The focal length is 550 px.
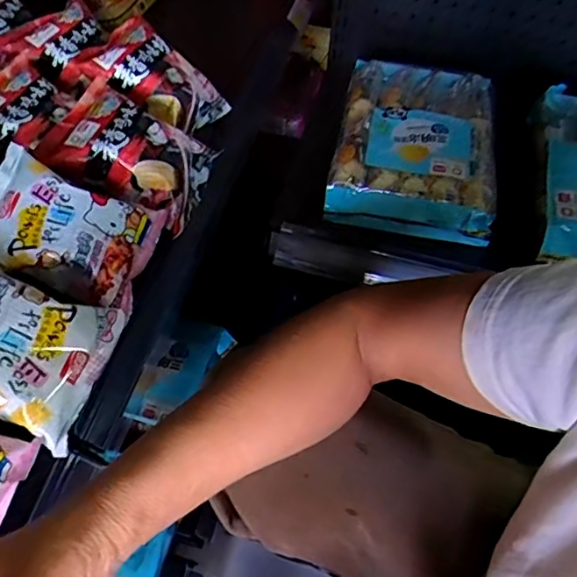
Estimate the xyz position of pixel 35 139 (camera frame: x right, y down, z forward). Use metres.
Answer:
(-0.273, -0.160, 0.592)

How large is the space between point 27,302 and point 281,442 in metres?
0.250

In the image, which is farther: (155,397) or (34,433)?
(155,397)

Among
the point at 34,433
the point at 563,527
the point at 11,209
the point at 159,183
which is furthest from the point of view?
the point at 159,183

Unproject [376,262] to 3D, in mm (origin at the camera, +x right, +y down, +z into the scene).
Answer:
(100, -29, 624)

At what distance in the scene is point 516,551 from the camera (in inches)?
12.33

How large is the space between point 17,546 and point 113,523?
46mm

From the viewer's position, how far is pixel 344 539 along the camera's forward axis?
1.473ft

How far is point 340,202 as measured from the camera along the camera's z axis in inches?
23.97

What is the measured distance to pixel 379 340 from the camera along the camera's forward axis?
1.217ft

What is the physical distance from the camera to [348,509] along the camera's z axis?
0.437m

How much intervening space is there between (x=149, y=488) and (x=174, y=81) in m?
0.516

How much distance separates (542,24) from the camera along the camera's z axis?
27.86 inches

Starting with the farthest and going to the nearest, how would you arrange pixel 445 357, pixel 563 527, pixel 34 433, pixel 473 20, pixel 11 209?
pixel 473 20, pixel 11 209, pixel 34 433, pixel 445 357, pixel 563 527

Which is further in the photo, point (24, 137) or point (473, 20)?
point (473, 20)

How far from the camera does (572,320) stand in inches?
10.76

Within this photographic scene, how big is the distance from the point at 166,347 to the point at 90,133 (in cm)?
35.3

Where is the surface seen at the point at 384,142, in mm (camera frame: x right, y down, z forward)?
(111, -169, 635)

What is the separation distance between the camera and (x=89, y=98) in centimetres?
61.8

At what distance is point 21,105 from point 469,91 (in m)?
0.542

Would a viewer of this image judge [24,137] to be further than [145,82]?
No

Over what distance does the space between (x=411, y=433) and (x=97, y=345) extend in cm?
28.8

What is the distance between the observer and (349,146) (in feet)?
2.095
